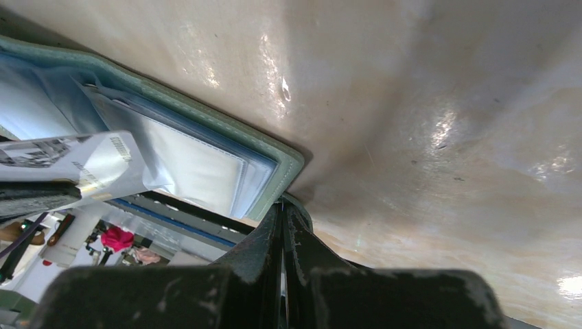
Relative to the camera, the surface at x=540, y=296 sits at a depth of 0.133 metres.
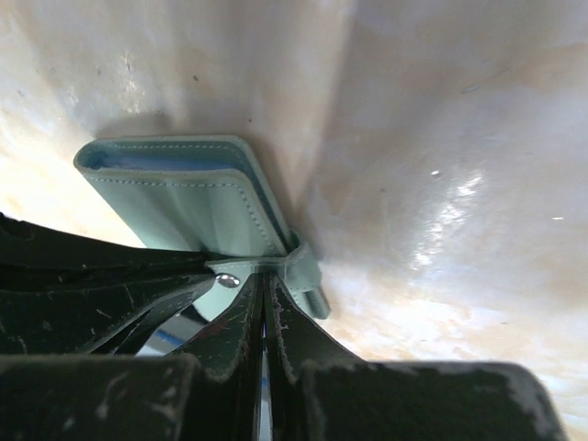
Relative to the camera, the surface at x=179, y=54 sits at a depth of 0.103 metres.
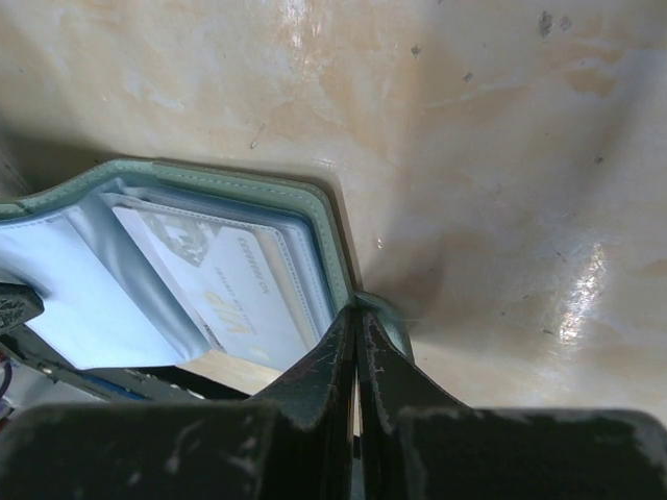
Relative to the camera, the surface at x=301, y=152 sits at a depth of 0.111 metres.
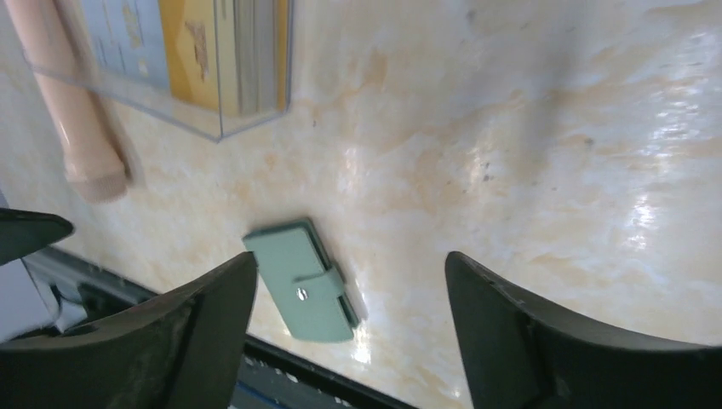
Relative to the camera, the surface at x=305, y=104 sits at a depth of 0.246 metres.
